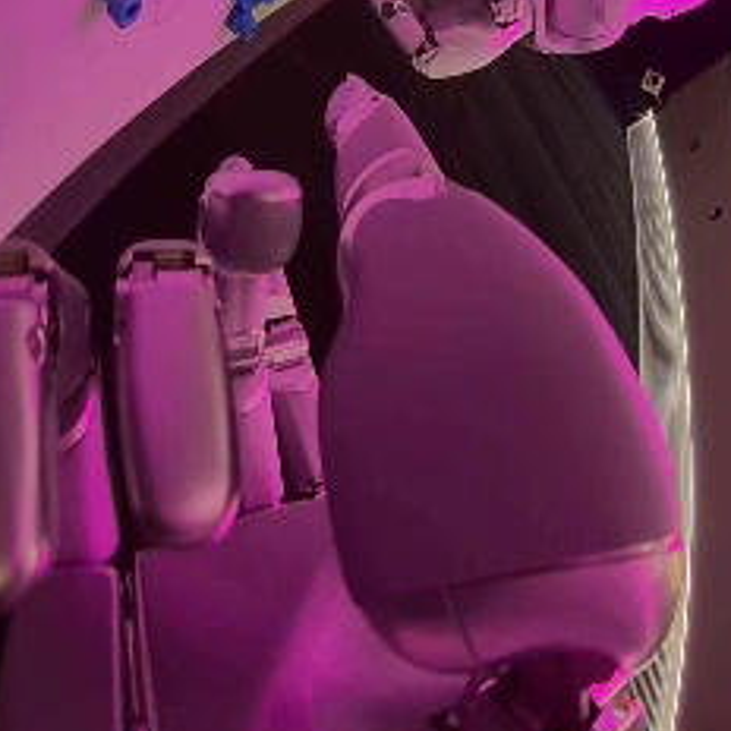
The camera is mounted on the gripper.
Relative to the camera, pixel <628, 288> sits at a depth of 191.4 centimeters.
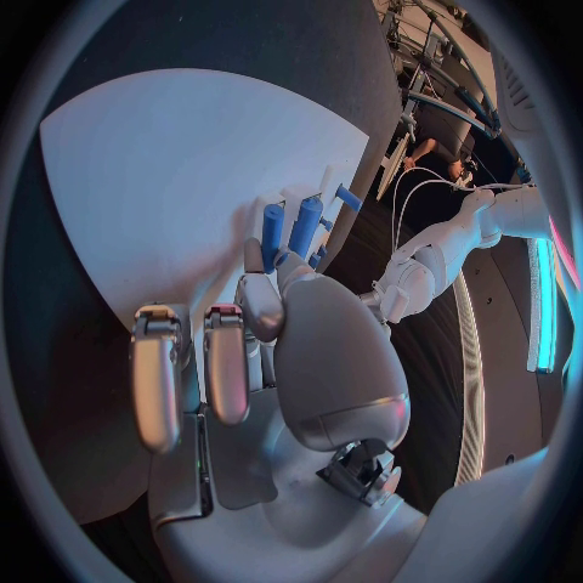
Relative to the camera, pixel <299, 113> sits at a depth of 9.8 centimeters.
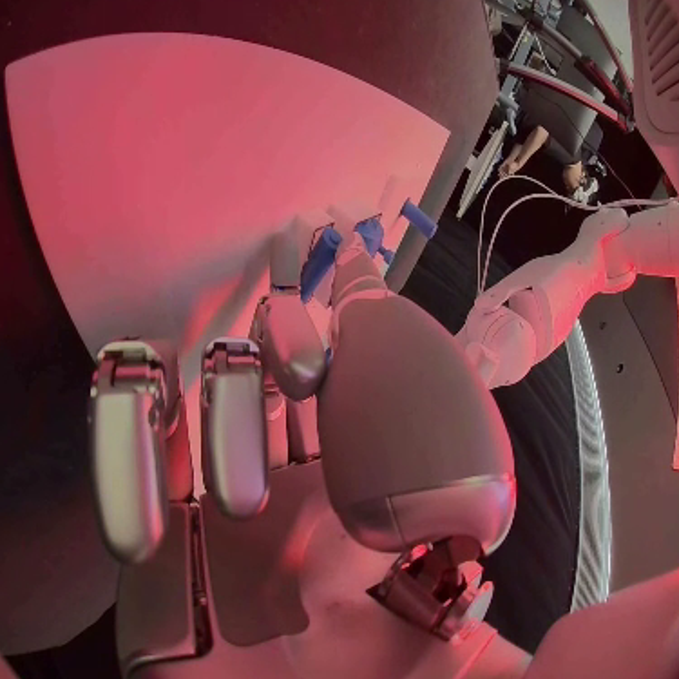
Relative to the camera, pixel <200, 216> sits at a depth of 7.7 centimeters.
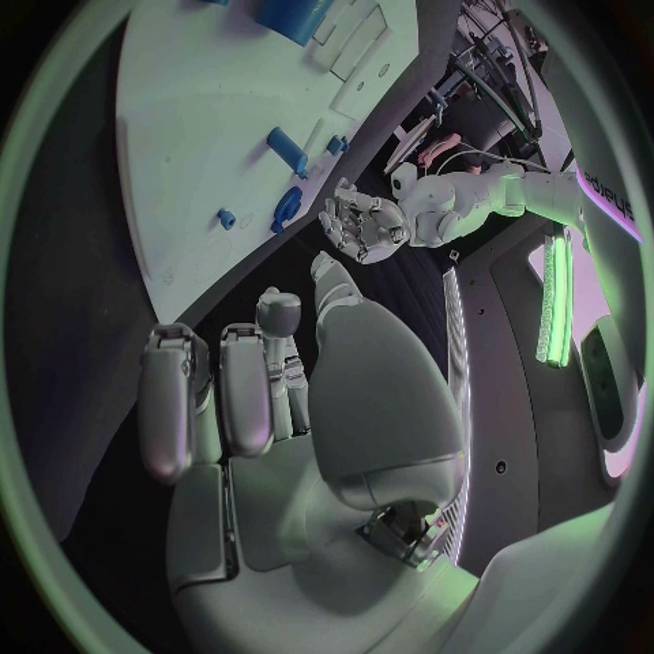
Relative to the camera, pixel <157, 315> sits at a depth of 15.3 centimeters.
